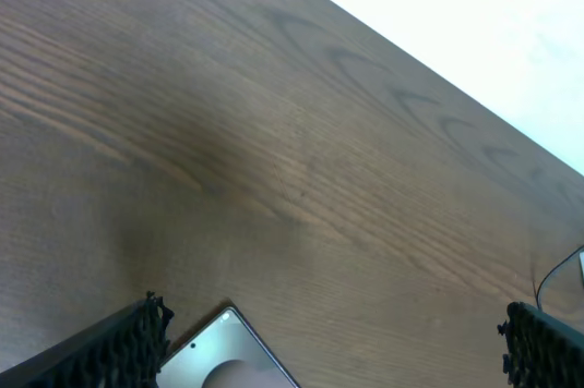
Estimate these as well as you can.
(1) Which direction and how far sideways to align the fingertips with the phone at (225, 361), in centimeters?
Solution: Roughly 9.2 cm to the left.
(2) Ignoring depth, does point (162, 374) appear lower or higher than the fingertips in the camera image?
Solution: Point (162, 374) is lower in the camera image.
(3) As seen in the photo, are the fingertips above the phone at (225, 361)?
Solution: Yes.
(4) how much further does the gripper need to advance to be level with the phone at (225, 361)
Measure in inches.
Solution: That'd be 4.7 in.
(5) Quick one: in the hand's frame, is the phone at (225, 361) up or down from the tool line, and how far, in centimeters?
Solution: The gripper should go 16.6 cm down.
